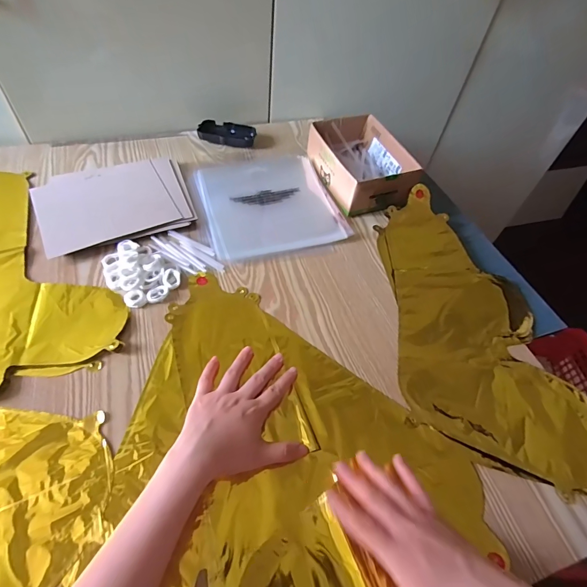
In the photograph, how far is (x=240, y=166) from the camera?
2.228 feet

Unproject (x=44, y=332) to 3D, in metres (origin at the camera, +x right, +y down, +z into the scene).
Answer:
(-0.309, 0.047, 0.444)

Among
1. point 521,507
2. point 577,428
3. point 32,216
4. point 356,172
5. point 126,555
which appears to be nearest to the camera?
point 126,555

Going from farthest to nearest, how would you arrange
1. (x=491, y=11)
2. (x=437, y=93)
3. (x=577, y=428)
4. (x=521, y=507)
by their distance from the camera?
(x=437, y=93)
(x=491, y=11)
(x=577, y=428)
(x=521, y=507)

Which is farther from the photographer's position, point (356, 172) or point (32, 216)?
point (356, 172)

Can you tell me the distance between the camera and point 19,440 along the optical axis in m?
0.366

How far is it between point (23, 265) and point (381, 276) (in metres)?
0.511

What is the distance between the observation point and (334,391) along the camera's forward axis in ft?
1.432

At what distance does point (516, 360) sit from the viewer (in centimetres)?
48.3

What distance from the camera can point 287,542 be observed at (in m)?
0.344

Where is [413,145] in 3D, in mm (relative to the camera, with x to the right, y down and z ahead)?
(334, -414, 1032)

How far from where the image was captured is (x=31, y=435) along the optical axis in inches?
14.65

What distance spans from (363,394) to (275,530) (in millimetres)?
167

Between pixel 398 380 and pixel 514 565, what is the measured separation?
19.1cm

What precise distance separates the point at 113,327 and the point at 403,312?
0.383m

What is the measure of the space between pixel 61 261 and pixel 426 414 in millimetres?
522

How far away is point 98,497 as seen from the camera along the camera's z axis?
1.144 ft

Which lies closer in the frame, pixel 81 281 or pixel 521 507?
pixel 521 507

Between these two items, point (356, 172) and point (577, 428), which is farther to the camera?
point (356, 172)

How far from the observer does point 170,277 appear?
498 millimetres

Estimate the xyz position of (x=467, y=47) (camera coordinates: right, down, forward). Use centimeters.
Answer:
(38.1, -54.1, 81.2)

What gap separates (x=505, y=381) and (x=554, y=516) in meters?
0.137

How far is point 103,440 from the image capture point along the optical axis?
0.378 metres
